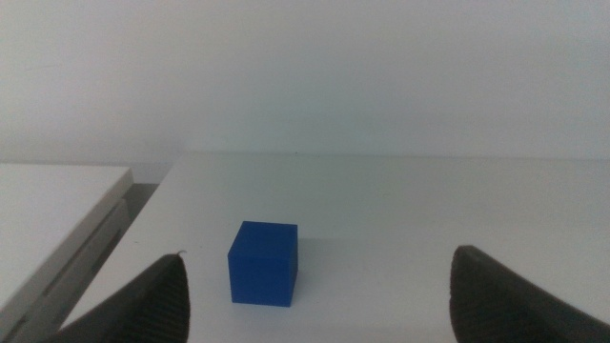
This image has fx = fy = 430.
Laterally, the blue cube lies away from the gripper tips by four centimetres to the left.
In the pointing direction, the distance still to close between the jaws and the blue cube is nineteen centimetres.
